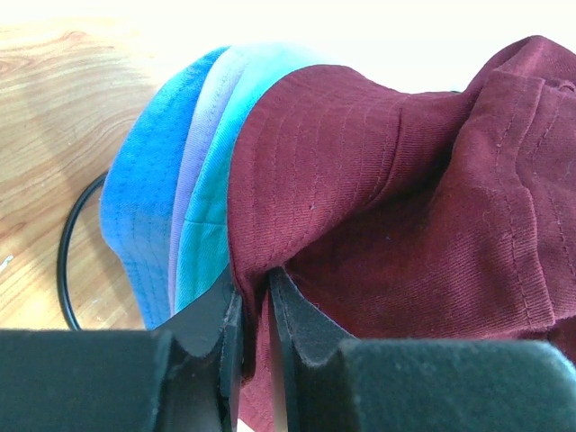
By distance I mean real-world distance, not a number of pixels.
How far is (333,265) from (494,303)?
49 mm

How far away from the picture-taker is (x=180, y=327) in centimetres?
8.0

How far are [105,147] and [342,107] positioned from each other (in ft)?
0.616

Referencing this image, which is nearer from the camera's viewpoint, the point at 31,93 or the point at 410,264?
the point at 410,264

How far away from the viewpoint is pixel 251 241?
0.111 metres

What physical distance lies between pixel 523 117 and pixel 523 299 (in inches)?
2.22

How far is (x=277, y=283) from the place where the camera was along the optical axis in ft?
0.377

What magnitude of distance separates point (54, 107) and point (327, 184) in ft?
0.606

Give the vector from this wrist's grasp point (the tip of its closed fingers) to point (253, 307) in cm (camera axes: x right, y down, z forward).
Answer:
(0.2, 0.7, -3.6)

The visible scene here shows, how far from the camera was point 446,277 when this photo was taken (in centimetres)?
12.2

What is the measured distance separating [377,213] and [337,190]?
2.3 centimetres

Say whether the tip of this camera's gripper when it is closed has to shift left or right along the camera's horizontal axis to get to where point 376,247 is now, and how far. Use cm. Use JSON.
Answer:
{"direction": "right", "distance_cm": 4.2}

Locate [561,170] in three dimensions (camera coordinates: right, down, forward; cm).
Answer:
(8.5, -1.4, 12.7)

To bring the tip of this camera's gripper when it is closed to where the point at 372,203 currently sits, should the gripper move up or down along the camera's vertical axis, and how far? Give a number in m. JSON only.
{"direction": "up", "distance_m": 0.024}

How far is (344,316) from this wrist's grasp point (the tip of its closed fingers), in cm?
3.8

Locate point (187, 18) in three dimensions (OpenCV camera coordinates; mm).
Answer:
(-95, -186, 359)

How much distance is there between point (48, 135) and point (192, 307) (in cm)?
18.1

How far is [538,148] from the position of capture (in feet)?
0.417

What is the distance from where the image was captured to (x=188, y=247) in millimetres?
125

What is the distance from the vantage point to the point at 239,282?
0.109m

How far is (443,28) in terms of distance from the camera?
61.9 centimetres

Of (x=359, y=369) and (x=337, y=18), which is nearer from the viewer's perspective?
(x=359, y=369)

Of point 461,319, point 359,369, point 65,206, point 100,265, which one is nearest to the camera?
point 359,369

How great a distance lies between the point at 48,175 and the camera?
0.213 m

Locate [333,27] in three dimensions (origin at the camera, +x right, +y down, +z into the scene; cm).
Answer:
(7.5, -31.5, 65.7)

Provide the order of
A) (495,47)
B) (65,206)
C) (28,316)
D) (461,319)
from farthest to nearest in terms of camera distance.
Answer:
1. (495,47)
2. (65,206)
3. (28,316)
4. (461,319)

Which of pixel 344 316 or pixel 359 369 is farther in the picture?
pixel 344 316
